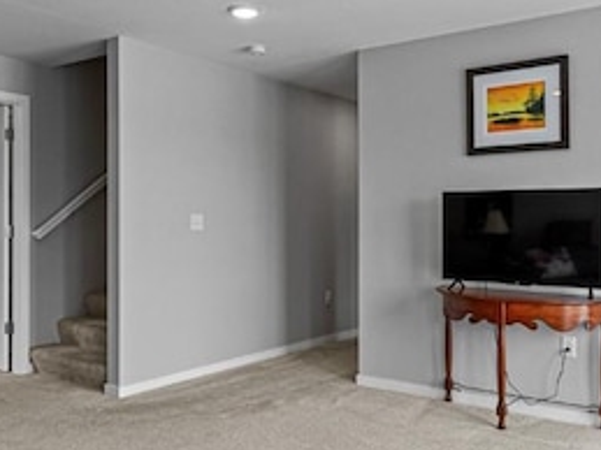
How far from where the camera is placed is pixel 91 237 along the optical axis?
19.7ft

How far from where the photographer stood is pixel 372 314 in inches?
192

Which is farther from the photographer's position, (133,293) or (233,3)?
(133,293)

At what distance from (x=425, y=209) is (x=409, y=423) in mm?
1421

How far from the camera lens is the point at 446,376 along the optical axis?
14.4 ft

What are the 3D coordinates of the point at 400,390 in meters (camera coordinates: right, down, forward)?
(0.67, 1.12, 4.70)

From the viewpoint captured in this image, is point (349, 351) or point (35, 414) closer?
point (35, 414)

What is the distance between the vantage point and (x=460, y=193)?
434 cm

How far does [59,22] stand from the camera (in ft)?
14.0

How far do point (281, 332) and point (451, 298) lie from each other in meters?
2.22

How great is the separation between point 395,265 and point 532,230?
104 centimetres

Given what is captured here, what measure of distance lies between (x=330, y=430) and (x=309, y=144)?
315 centimetres

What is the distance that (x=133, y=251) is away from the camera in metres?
4.72

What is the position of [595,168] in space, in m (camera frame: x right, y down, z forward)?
(1.67, -0.32, 4.00)

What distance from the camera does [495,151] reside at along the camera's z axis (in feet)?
14.3

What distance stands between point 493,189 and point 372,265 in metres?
1.00

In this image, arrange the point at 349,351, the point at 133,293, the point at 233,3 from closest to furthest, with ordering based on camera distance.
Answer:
the point at 233,3
the point at 133,293
the point at 349,351

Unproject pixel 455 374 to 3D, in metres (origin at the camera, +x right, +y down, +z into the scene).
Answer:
(0.99, 0.96, 4.47)

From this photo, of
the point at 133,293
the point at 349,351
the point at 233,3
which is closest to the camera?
the point at 233,3

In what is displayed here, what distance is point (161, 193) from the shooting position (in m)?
4.95

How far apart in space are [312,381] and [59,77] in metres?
3.11

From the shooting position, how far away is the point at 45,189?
5.58 m

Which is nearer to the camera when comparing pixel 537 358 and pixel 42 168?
pixel 537 358
